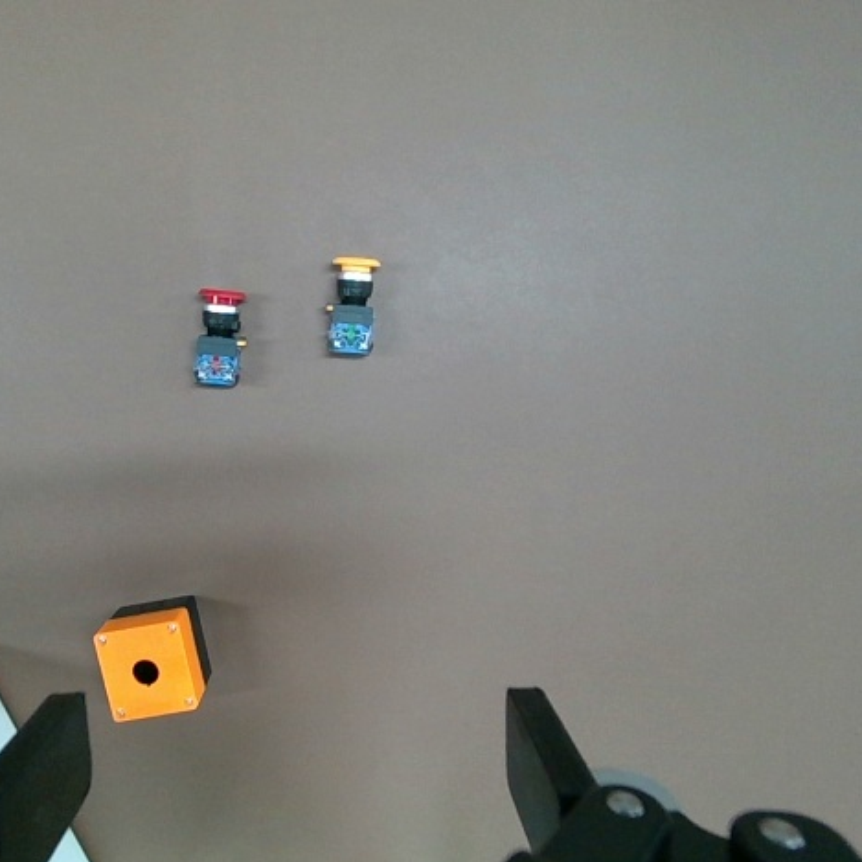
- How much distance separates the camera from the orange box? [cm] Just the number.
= 57.5
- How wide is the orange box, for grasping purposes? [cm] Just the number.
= 8.6
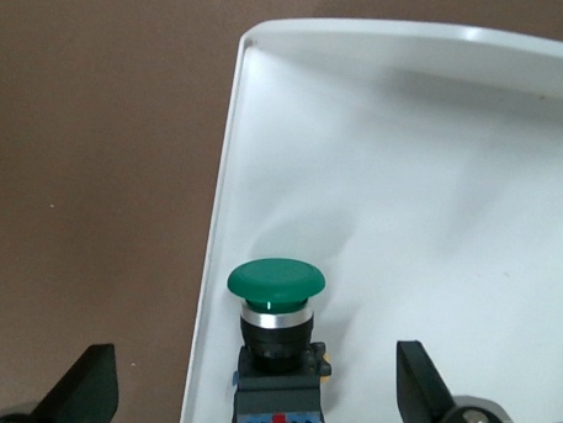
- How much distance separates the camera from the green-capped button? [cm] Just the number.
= 17.7
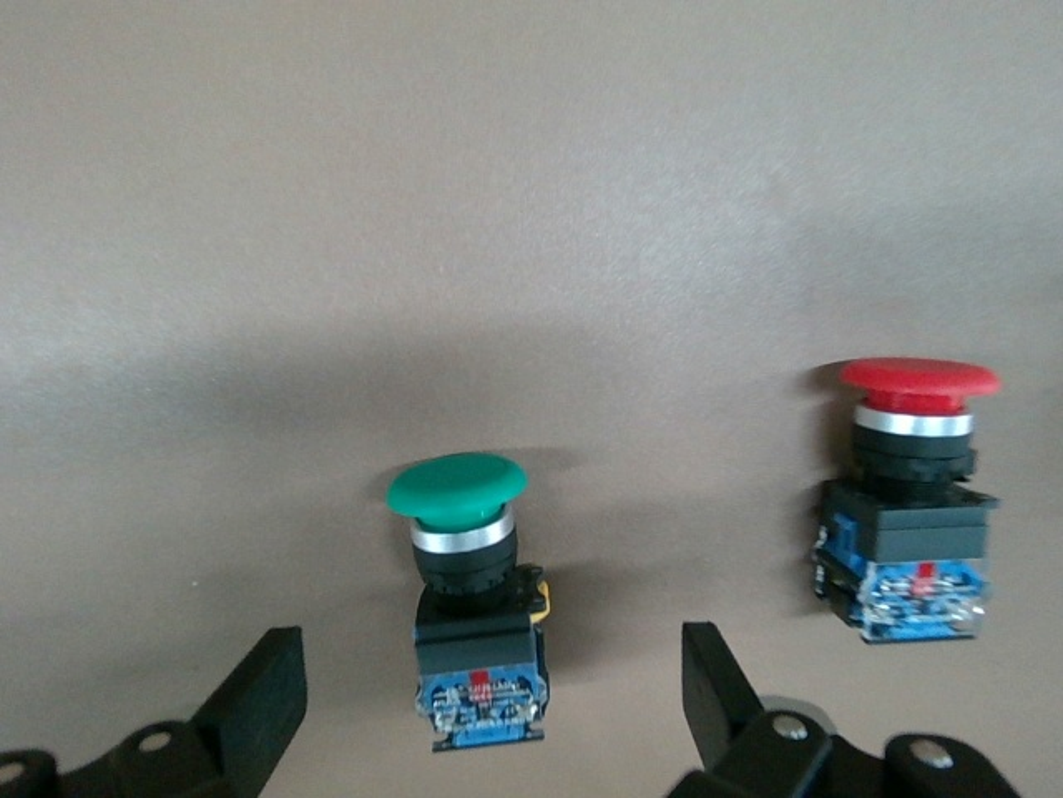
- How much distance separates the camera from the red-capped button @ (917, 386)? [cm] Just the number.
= 16.5
